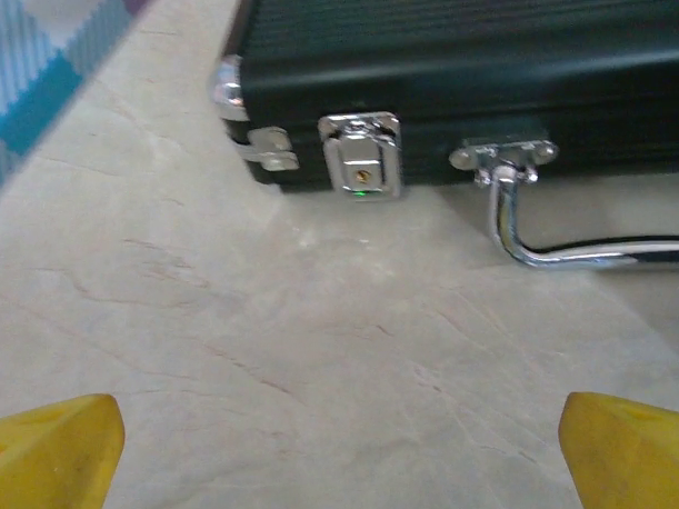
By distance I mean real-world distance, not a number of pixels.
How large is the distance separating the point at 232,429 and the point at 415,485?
0.06 meters

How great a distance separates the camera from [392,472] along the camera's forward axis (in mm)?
133

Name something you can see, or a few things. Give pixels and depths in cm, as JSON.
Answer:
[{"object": "silver latch", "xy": [362, 153], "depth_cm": 15.5}, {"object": "silver handle", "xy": [563, 249], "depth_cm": 15.2}]

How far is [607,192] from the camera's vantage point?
0.554ft

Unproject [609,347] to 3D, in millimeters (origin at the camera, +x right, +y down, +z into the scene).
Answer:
(88, 30, 141)

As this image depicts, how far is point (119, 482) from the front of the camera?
14.6 centimetres

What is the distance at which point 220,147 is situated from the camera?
22.4cm

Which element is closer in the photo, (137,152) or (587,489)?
(587,489)

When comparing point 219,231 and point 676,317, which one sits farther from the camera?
point 219,231

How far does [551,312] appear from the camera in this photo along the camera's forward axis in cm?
15.0

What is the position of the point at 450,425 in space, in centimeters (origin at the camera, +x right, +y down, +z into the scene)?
(3.5, 5.4, 13.7)

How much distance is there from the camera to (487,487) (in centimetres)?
12.7

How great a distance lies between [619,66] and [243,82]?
0.371ft

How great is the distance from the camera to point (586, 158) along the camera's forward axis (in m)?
0.15

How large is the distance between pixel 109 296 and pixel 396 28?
157 mm

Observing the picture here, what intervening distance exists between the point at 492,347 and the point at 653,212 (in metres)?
0.08

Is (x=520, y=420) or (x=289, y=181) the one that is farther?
(x=289, y=181)

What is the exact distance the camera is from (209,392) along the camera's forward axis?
0.16 metres
